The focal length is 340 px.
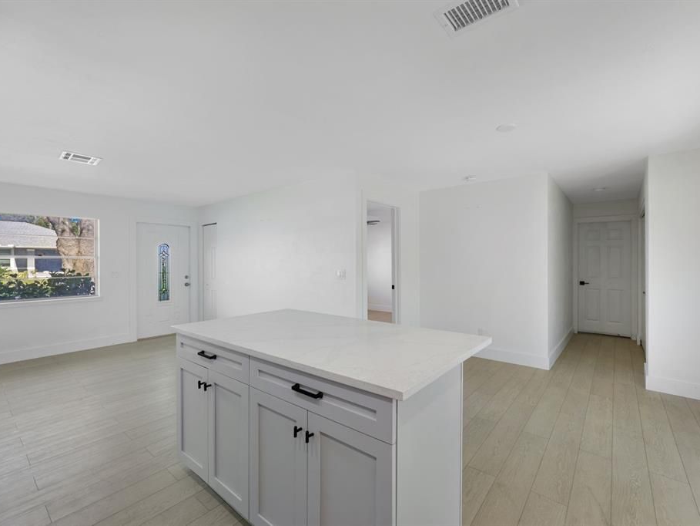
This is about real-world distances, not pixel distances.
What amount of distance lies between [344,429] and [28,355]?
18.5ft

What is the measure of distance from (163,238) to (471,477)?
6.17 m

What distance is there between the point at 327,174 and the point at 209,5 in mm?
2766

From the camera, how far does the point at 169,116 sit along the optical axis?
2547 mm

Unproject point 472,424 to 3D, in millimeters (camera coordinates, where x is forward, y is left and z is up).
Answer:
(2699, -997, -1310)

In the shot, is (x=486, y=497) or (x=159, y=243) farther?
(x=159, y=243)

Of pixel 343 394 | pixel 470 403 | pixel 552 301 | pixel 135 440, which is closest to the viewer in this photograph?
pixel 343 394

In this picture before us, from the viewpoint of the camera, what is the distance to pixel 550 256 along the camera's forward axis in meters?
4.11

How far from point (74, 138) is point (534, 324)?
513 centimetres

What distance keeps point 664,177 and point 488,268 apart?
198cm

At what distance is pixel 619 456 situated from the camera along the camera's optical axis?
2.24 metres

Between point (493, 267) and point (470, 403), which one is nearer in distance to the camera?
point (470, 403)

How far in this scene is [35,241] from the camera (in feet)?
16.1

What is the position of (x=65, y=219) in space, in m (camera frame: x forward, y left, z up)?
(5.16, 4.25, 0.65)

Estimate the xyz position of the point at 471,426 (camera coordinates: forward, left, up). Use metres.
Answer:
(2.68, -0.98, -1.31)

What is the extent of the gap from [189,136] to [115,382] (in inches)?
110

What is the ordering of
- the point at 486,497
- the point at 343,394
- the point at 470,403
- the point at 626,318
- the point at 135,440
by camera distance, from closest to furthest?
the point at 343,394, the point at 486,497, the point at 135,440, the point at 470,403, the point at 626,318

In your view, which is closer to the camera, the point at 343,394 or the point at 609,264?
the point at 343,394

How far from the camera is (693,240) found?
10.4 ft

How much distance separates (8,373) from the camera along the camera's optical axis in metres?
4.15

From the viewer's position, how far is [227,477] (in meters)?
1.82

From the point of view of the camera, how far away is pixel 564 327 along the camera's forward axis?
5.19 metres

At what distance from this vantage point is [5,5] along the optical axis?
4.86ft
